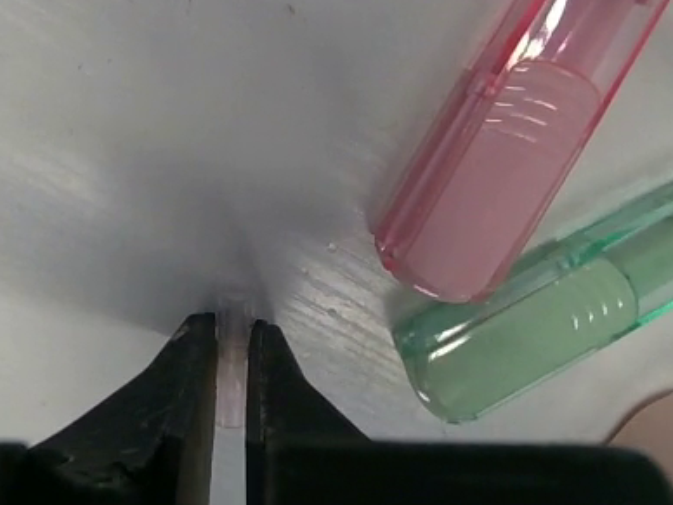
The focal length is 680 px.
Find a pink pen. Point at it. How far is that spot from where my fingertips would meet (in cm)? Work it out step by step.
Where the fingertips would meet: pixel (232, 336), depth: about 14.9 cm
Pink pen: pixel (528, 104), depth: about 12.0 cm
Ahead = object depth - fingertip depth = 12.0 - 14.9 = -2.9 cm
Right of the fingertips: about 5.3 cm
Down from the fingertips: about -4.4 cm
Distance = sqrt(ahead^2 + right^2 + down^2) = sqrt((-2.9)^2 + 5.3^2 + (-4.4)^2) = 7.5 cm
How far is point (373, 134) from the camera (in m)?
0.131
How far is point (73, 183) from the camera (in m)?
0.131
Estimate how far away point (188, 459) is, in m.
0.079
